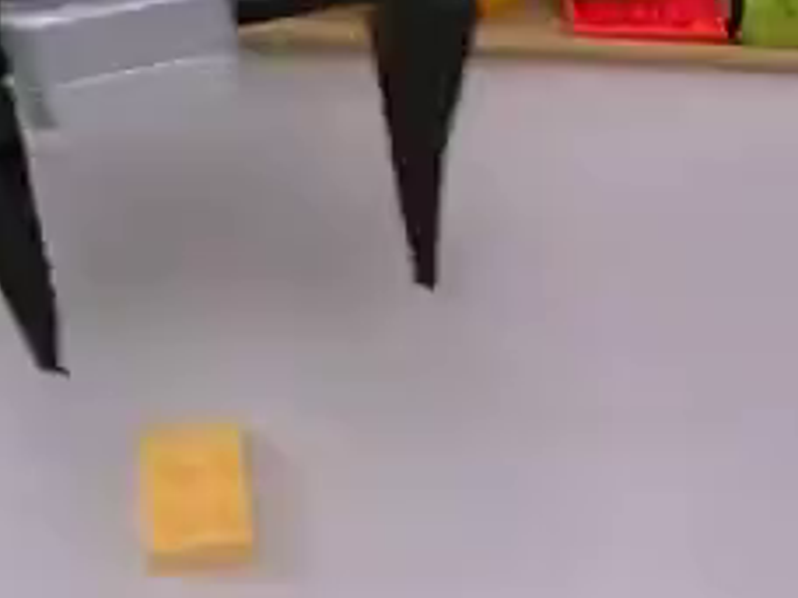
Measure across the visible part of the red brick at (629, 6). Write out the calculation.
True size ≈ 6.6 cm
Endpoints: (564, 4), (722, 9)
Apparent size = √((722 - 564)² + (9 - 4)²) = 158 px
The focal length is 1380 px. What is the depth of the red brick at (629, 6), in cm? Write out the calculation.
Distance = focal length · true size / apparent size = 1380 · 6.6 / 158 = 57.6 cm
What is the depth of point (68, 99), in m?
0.255
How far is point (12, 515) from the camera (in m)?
0.427
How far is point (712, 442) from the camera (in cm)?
46.2
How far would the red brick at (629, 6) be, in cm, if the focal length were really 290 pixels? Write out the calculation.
Distance = focal length · true size / apparent size = 290 · 6.6 / 158 = 12.1 cm
